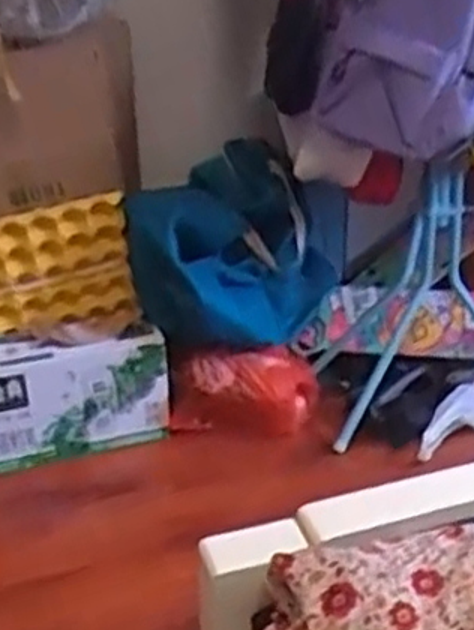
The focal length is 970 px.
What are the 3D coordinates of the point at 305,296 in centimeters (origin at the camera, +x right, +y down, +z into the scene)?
(13.1, -3.5, 186.7)

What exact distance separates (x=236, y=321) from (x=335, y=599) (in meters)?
1.015

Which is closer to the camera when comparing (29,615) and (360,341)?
(29,615)

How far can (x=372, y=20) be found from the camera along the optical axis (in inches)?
62.12

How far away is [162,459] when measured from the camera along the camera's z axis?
177.3 centimetres

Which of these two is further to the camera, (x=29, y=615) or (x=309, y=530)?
(x=29, y=615)

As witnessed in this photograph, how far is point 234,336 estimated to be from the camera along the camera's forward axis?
1802 mm

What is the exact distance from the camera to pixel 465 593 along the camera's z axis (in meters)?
0.813

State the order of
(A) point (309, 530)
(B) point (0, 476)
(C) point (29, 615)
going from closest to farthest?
1. (A) point (309, 530)
2. (C) point (29, 615)
3. (B) point (0, 476)

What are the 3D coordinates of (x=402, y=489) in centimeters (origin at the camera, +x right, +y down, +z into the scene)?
(16.6, 17.5, 95.6)

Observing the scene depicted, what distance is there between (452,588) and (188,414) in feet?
3.213

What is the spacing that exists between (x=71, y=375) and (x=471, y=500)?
0.897m

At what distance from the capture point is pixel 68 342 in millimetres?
1681

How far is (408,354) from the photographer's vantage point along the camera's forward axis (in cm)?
183.1

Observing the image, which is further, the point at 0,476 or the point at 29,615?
the point at 0,476

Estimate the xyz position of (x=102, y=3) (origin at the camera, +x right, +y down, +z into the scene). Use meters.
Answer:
(-0.210, -0.493, 1.651)

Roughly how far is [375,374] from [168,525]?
0.504 meters

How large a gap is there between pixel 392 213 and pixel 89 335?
0.672 meters

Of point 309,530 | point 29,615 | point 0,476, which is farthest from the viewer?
point 0,476

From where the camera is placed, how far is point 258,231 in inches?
71.20

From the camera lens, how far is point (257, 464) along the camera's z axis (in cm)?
178.8

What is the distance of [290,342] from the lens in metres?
1.820

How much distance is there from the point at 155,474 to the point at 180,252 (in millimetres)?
410
